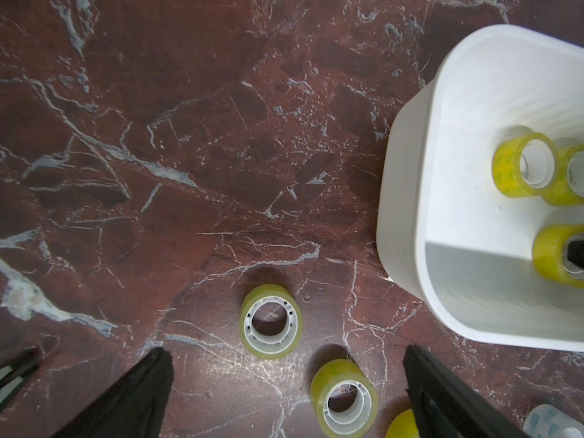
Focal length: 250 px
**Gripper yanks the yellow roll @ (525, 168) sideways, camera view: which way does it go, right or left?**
left

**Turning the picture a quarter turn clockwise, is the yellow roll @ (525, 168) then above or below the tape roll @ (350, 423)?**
below

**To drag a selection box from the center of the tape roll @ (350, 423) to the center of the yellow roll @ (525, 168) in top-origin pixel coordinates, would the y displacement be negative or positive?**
negative

